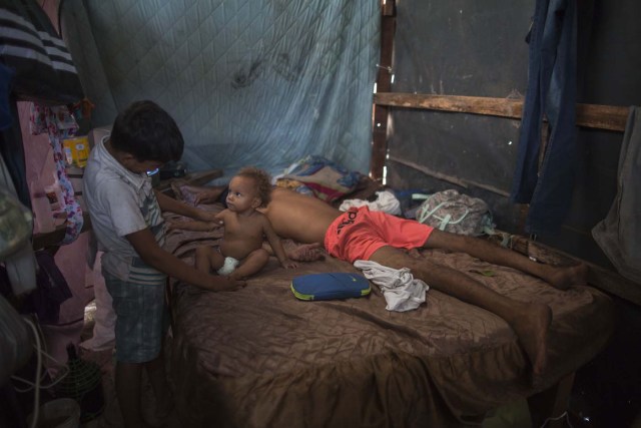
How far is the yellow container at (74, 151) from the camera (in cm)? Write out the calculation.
Endpoints: (79, 136), (78, 168)
True span ≈ 19.2 cm
Span in pixels = √((79 - 78)² + (168 - 136)²) = 32 px
Focal length ≈ 390 px
Distance from the camera = focal length × true span / span in pixels = 390 × 19.2 / 32 = 234.0 cm
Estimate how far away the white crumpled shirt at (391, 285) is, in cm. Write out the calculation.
Endpoints: (362, 274), (429, 288)
True span ≈ 34.3 cm
Span in pixels = √((429 - 362)² + (288 - 274)²) = 68 px
Distance from the camera = focal length × true span / span in pixels = 390 × 34.3 / 68 = 196.7 cm
